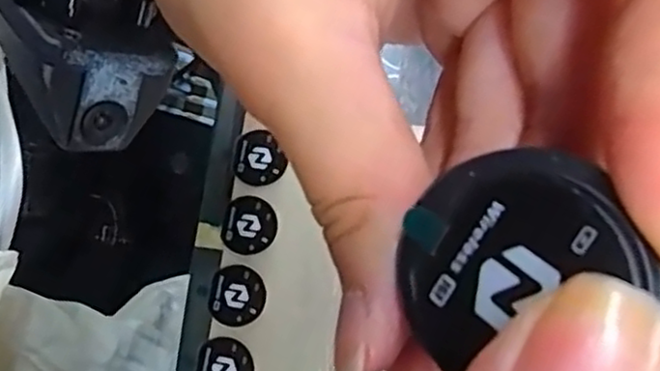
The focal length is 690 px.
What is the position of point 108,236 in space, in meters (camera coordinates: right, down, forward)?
(-0.130, 0.030, 0.394)

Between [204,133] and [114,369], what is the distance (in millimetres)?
144

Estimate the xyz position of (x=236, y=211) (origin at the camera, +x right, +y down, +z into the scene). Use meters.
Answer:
(-0.039, 0.011, 0.283)

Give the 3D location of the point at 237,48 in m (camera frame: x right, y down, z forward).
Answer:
(-0.012, -0.018, 0.091)

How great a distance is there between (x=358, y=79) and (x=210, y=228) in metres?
0.20

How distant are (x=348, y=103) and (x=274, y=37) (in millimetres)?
13

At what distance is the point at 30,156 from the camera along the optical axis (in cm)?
33.4

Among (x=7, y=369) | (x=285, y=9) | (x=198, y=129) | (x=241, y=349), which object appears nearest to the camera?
(x=285, y=9)

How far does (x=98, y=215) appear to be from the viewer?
0.39 meters

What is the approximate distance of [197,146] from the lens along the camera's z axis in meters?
0.40

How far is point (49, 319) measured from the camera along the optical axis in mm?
323

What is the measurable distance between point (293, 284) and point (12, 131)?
0.16 metres

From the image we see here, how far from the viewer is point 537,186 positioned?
3.04 inches

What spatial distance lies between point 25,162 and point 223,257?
127mm

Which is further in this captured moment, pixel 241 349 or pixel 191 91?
pixel 191 91

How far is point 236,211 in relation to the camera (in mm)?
283

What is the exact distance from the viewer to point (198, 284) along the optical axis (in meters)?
0.28

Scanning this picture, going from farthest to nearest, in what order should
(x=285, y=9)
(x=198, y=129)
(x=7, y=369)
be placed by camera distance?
(x=198, y=129) → (x=7, y=369) → (x=285, y=9)

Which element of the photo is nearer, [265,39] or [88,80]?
[265,39]

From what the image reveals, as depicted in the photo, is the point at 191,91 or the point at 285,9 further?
the point at 191,91

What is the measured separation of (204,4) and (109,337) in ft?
0.94

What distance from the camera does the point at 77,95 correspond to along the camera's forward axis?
0.477 feet

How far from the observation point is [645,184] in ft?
0.23
